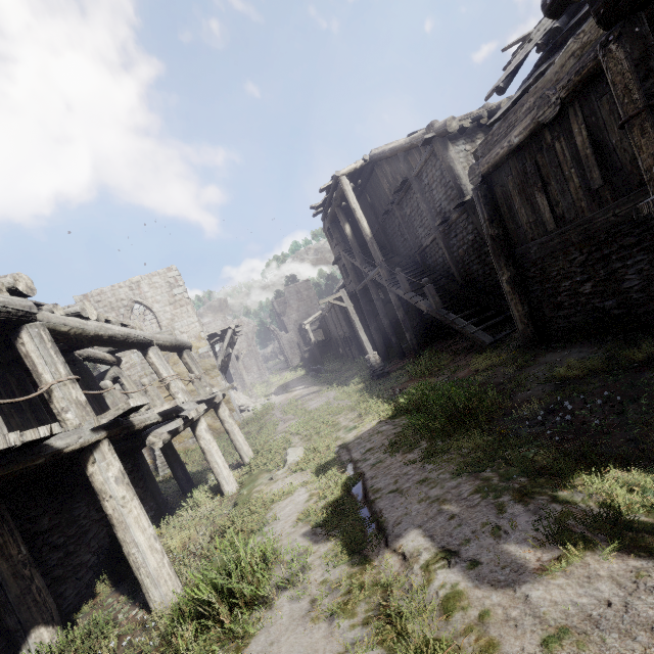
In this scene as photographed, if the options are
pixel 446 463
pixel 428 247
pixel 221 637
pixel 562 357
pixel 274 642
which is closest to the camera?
pixel 274 642

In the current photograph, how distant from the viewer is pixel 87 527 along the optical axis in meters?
6.84

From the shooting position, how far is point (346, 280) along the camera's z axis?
23.1m

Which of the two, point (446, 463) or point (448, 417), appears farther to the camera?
point (448, 417)

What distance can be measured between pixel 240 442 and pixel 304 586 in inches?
336

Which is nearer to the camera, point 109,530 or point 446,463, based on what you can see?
point 446,463

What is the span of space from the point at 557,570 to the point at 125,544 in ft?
17.1

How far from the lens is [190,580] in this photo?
16.7ft

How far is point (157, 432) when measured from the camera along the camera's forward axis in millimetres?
6785

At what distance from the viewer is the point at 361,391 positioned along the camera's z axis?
43.9 feet

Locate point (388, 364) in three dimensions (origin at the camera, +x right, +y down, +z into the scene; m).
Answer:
(3.60, 2.17, 19.03)

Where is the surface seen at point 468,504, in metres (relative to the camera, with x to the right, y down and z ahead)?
(1.51, 1.89, 3.48)

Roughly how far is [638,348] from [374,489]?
488 centimetres

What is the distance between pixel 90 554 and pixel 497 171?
12.5m

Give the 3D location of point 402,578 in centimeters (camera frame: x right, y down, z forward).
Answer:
(68, 227, 295)

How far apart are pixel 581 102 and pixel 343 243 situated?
16.1 meters

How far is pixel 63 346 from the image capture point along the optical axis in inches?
345

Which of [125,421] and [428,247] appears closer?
[125,421]

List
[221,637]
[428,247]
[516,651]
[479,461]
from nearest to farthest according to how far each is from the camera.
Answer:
1. [516,651]
2. [221,637]
3. [479,461]
4. [428,247]

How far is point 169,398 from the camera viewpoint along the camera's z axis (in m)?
19.9

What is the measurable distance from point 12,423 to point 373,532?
7402 millimetres

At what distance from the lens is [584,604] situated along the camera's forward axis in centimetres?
201

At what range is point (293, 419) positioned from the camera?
14.6 m
